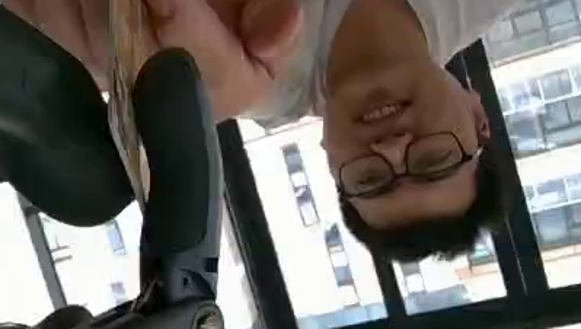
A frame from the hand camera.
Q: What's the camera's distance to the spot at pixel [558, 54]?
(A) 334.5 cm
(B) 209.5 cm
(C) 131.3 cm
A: A
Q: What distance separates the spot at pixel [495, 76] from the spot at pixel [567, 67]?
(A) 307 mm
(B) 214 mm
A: A
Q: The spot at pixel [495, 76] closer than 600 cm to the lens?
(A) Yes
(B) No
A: A
